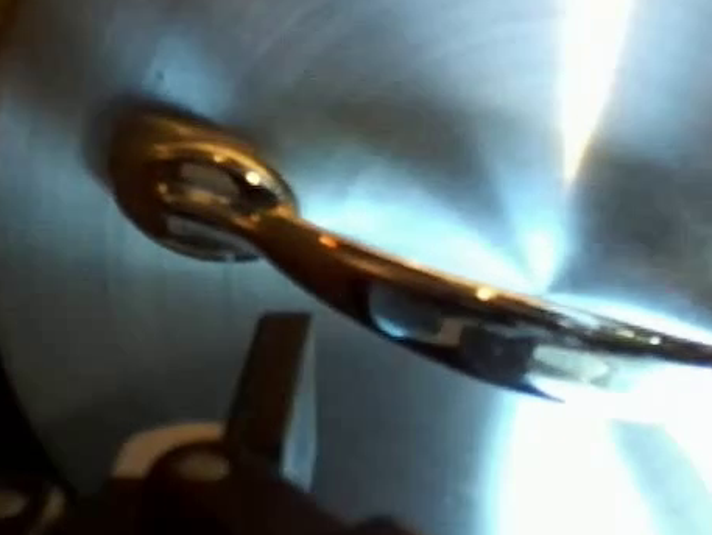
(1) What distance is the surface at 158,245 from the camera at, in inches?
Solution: 7.2 inches
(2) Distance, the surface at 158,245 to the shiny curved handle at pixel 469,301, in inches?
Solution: 2.0 inches
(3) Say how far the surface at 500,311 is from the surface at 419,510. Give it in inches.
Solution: 2.4 inches
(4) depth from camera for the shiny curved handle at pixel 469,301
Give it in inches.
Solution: 6.4 inches
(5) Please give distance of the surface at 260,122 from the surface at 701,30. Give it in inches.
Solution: 2.7 inches
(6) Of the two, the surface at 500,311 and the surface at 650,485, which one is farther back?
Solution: the surface at 650,485
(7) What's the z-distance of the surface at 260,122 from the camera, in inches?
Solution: 6.9 inches
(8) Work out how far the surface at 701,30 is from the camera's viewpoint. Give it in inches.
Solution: 6.6 inches
